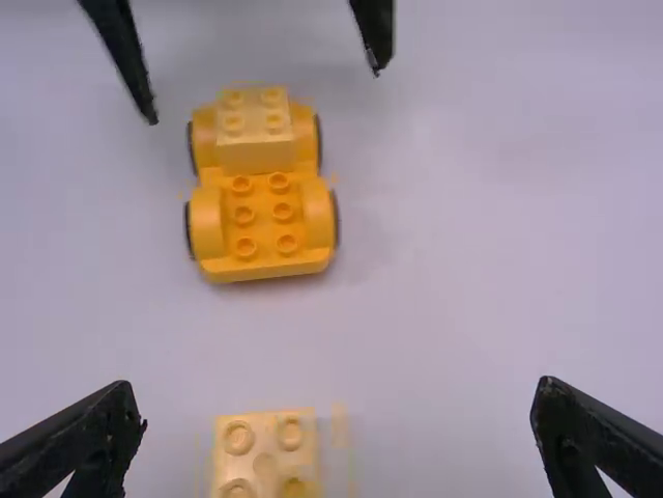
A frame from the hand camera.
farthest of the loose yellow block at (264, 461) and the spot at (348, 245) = spot at (348, 245)
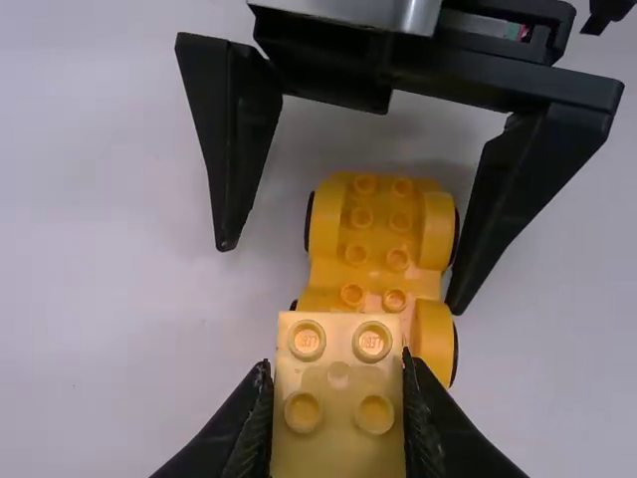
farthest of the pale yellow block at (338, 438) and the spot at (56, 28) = spot at (56, 28)
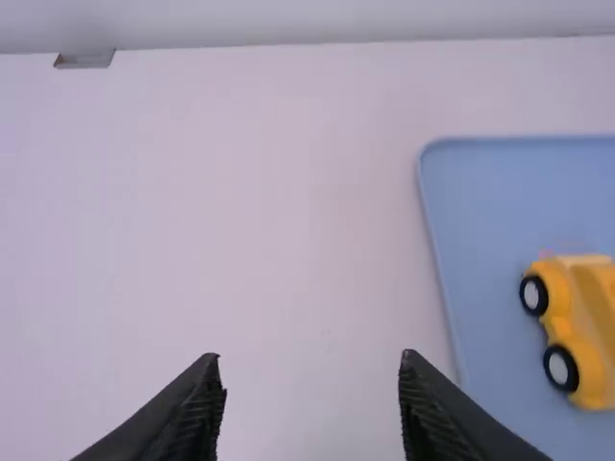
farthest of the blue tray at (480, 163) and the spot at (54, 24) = spot at (54, 24)
